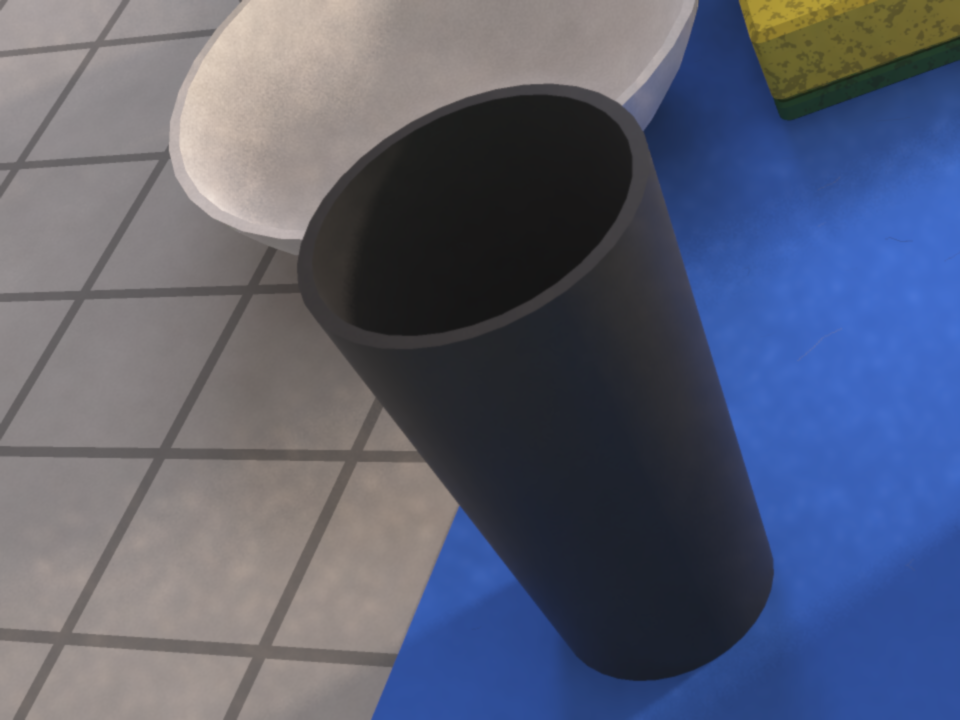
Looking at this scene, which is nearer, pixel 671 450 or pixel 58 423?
pixel 671 450

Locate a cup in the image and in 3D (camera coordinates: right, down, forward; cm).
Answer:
(558, 380), at (1.3, 0.3, 37.5)

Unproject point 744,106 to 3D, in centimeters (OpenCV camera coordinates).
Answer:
(6.7, -6.4, 56.0)

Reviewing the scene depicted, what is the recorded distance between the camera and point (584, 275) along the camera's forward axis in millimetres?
364

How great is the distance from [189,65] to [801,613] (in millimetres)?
318

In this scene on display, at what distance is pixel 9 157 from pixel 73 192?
0.131ft

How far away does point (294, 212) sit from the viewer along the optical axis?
0.578 metres

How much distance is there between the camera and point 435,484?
0.507 metres

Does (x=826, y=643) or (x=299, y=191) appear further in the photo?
(x=299, y=191)

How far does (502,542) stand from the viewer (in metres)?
0.417

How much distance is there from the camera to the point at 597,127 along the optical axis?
400 millimetres

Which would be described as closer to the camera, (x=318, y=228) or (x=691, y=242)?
(x=318, y=228)

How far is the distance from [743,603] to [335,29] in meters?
0.246

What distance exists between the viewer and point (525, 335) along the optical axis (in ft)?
1.201

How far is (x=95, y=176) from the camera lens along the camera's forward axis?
65.6cm

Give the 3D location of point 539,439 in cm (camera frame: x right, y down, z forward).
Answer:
(1.0, 1.4, 38.5)

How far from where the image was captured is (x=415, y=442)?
0.401m

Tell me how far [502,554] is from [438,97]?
0.704 feet
